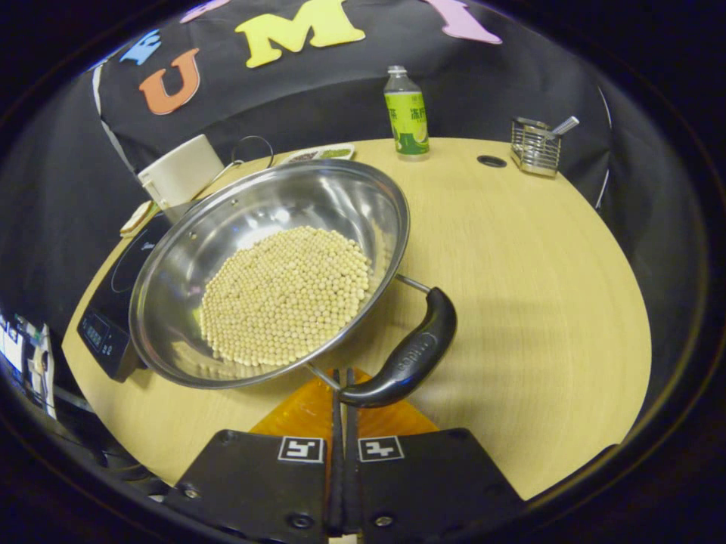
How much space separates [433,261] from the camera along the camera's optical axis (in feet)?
0.740

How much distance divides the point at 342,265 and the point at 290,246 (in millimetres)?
72

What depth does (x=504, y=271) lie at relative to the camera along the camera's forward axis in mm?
201

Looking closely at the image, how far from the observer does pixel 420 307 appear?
0.195 metres

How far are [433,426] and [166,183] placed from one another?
26.13 inches

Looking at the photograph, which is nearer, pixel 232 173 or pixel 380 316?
pixel 380 316

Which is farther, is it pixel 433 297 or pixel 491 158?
pixel 491 158

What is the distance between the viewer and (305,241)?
0.251 metres

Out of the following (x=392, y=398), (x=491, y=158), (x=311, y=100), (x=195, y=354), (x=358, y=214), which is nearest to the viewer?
(x=392, y=398)

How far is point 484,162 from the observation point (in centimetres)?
35.6

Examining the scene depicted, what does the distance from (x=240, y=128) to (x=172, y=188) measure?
351mm

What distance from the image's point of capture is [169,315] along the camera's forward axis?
0.183 metres

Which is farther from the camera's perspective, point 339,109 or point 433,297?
point 339,109

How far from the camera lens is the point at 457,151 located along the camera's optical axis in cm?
40.3

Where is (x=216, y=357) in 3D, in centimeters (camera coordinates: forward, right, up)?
(17.1, -12.5, -8.4)

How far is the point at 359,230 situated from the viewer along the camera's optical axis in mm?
232

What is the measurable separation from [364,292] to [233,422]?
17.0 cm

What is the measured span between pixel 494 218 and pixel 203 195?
0.620 m

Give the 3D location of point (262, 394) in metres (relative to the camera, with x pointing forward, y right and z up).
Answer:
(0.161, -0.078, -0.112)

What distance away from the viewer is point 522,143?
0.957 feet

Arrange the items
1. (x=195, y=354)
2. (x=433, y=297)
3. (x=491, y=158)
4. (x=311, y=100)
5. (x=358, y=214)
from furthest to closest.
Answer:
(x=311, y=100)
(x=491, y=158)
(x=358, y=214)
(x=195, y=354)
(x=433, y=297)

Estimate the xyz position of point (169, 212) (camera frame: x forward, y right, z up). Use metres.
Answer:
(0.353, -0.374, 0.138)

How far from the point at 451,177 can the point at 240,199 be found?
30.4cm
